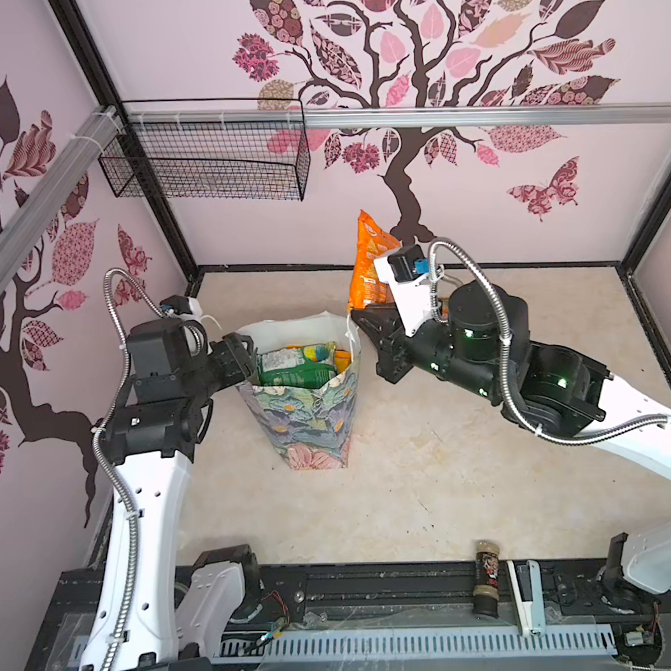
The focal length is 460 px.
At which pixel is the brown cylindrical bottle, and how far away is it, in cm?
(486, 593), 73.2 cm
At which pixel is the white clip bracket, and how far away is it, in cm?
(533, 618), 70.9 cm
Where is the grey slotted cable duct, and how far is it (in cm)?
(395, 643), 71.3 cm
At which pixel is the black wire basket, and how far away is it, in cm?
(188, 146), 96.1 cm
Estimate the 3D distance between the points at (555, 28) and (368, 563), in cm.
100.5
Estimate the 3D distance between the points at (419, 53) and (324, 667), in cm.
104.4
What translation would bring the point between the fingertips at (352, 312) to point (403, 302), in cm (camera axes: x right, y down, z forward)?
6.2, -1.1, -9.2
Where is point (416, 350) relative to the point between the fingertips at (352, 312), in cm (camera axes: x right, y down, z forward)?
7.7, 4.0, -7.9
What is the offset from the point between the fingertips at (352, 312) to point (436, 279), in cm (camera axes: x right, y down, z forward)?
9.5, -3.4, -11.2
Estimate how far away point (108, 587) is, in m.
0.398
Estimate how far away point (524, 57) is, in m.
0.875
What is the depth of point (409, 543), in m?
0.808
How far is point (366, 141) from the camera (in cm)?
101.2
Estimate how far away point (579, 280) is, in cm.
121.5
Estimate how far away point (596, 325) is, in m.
1.115
